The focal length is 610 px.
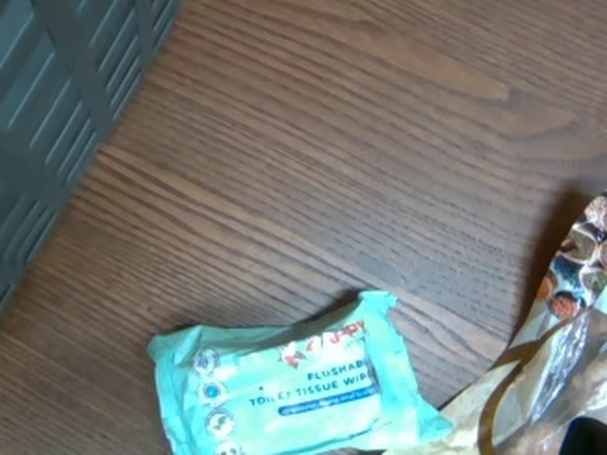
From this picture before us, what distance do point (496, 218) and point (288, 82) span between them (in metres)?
0.130

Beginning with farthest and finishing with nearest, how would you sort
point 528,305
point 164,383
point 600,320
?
point 528,305 > point 600,320 > point 164,383

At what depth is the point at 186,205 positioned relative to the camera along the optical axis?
12.15 inches

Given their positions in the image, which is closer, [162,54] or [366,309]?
[366,309]

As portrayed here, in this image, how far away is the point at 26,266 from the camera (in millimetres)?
283

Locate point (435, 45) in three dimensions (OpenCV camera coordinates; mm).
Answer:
(69, -98, 341)

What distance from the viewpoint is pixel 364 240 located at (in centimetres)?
32.0

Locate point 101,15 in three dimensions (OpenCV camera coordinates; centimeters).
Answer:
(-6.9, -7.2, 19.8)

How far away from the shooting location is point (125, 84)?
0.915 ft

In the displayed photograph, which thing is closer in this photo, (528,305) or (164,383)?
(164,383)

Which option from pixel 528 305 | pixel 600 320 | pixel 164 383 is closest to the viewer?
pixel 164 383

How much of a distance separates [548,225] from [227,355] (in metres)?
0.182

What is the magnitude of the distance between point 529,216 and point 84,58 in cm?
23.9

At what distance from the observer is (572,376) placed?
0.977 feet

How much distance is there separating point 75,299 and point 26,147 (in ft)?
0.385

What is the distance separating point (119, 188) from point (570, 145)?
0.239 metres

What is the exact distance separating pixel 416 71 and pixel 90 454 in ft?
0.859

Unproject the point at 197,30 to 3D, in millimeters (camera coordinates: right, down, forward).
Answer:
(-57, -106, 322)

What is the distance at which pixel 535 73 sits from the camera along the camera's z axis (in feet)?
1.139

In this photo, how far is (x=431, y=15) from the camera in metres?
0.343

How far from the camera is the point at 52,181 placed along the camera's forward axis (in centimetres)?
24.7

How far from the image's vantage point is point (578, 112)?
1.141ft
